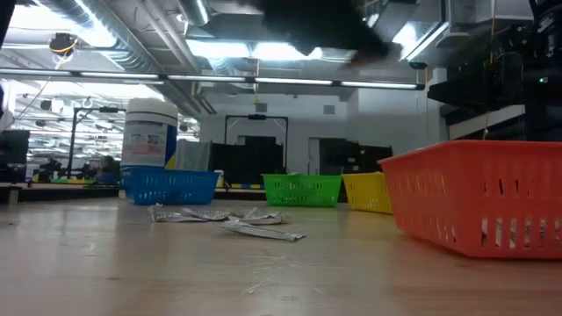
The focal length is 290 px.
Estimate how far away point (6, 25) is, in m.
0.378
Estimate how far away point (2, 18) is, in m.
0.372
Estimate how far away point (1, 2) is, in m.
0.366
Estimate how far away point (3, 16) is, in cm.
37.3
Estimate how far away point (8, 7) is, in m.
0.374
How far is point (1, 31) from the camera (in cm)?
37.5
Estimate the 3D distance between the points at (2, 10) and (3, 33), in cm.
2.9
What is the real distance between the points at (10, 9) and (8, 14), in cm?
0.7
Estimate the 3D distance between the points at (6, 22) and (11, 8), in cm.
2.0
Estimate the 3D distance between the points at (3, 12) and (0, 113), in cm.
13.1
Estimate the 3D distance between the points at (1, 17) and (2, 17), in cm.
0.1
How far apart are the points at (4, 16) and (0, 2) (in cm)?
1.6
